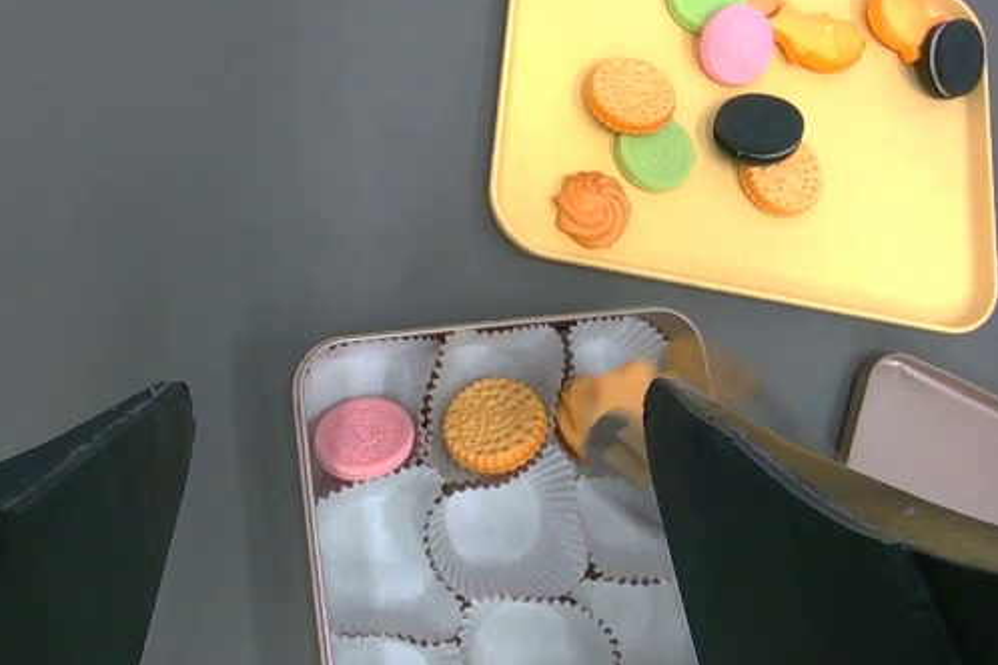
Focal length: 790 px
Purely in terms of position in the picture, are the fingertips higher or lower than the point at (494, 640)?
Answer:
higher
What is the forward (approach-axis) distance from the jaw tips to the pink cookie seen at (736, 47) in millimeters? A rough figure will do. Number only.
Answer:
312
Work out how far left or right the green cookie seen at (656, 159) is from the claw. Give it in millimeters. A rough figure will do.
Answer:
129 right
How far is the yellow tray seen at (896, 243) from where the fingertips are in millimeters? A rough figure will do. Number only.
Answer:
415
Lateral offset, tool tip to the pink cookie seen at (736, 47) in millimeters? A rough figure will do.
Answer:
180 right
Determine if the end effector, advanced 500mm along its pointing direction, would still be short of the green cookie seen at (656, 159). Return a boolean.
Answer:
false
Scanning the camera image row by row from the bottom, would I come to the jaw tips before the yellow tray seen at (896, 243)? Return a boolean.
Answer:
true
